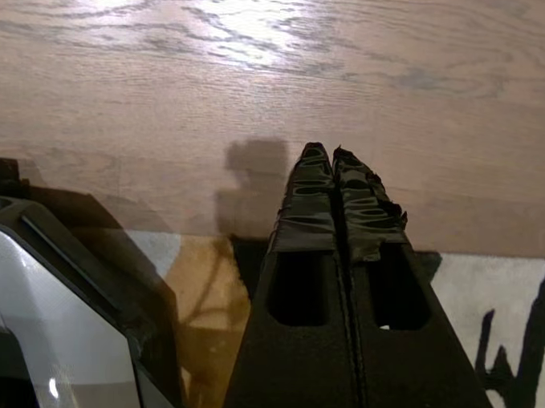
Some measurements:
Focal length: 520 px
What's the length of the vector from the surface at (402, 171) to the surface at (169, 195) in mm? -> 305
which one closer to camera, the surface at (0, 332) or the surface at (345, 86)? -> surface at (0, 332)
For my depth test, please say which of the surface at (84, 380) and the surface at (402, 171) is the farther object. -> surface at (402, 171)
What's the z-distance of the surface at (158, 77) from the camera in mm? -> 636
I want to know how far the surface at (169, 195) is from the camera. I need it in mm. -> 673
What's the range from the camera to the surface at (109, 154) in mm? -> 660
